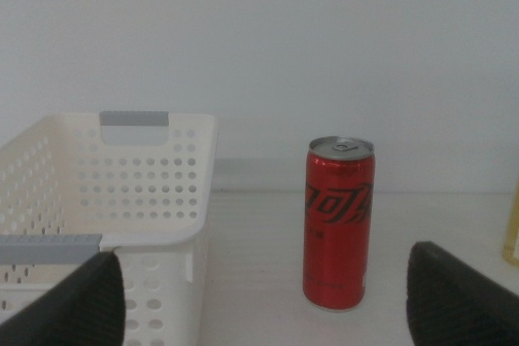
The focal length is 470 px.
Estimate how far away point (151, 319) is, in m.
0.293
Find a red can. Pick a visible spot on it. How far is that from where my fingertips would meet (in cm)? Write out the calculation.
Where the fingertips would meet: pixel (270, 275), depth ≈ 11.9 cm
Red can: pixel (341, 157), depth ≈ 35.4 cm
Ahead = object depth - fingertip depth = 35.4 - 11.9 = 23.5 cm
Right of the fingertips ≈ 6.1 cm
Down from the fingertips ≈ -3.3 cm
Total distance = √(ahead² + right² + down²) = √(23.5² + 6.1² + (-3.3)²) = 24.5 cm
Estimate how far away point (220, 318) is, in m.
0.411
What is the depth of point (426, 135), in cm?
61.8
